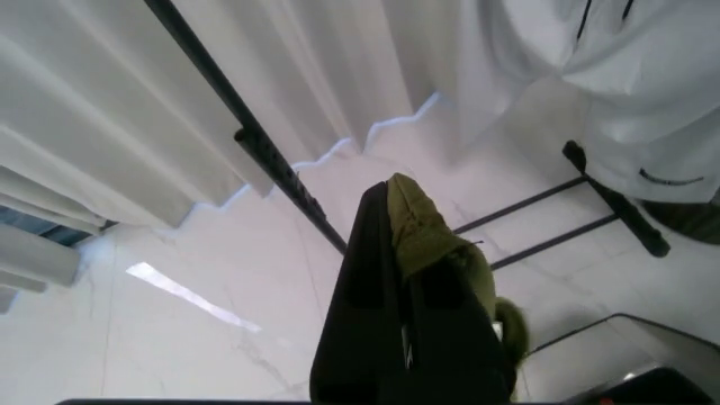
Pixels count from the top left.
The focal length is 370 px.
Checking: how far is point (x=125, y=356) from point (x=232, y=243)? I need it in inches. I get 20.4 inches.
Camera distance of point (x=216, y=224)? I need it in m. 1.421 meters or so.
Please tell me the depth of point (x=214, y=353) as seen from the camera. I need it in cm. Point (x=214, y=353) sits about 115.8 centimeters away.
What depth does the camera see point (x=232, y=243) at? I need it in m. Point (x=232, y=243) sits about 1.355 meters away.
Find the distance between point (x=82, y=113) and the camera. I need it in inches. Estimated at 40.5 inches.
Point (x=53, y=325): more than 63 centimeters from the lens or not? yes
